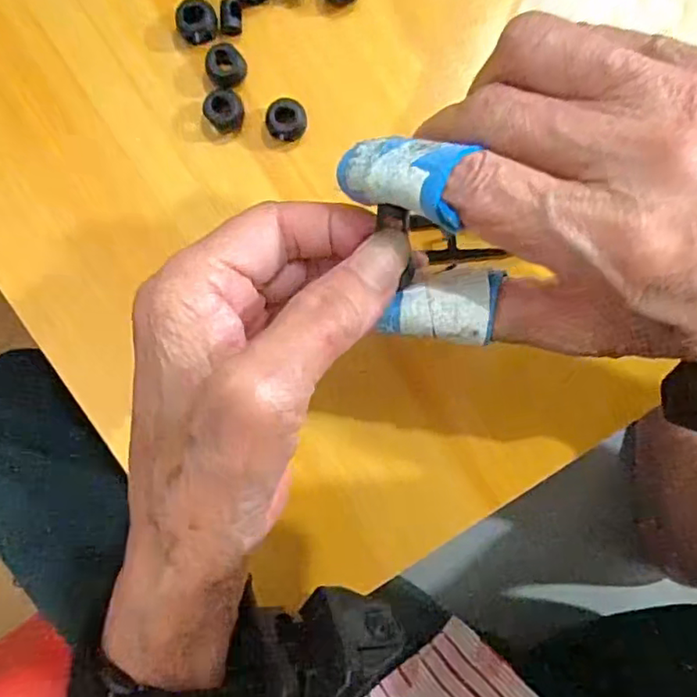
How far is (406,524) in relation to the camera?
277 mm

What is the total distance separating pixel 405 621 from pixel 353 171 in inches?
11.91

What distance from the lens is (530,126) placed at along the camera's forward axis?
147 mm

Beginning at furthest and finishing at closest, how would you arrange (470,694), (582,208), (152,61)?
(470,694), (152,61), (582,208)

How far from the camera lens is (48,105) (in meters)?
0.268

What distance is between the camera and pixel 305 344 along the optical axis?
5.89 inches

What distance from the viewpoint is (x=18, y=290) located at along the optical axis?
0.269 meters

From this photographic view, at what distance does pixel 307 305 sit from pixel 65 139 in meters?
0.182

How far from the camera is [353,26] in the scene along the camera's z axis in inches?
10.37

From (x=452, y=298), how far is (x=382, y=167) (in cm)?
4.3

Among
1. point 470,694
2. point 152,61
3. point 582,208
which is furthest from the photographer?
point 470,694

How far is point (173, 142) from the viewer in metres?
0.268

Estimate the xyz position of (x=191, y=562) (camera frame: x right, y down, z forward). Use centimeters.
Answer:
(-4.1, 5.6, 15.5)

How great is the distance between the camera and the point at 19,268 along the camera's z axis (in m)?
0.269

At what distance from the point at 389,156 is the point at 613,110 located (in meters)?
0.056

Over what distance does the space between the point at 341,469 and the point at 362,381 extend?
0.042 meters

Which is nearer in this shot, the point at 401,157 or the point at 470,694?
the point at 401,157

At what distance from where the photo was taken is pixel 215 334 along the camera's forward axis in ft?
0.533

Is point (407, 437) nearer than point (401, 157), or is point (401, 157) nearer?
point (401, 157)

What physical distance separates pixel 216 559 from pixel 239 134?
0.190 metres

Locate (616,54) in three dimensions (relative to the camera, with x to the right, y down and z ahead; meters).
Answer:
(0.065, -0.071, 0.142)

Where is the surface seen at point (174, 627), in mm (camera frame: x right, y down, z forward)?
(-47, 76, 161)

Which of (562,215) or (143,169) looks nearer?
(562,215)
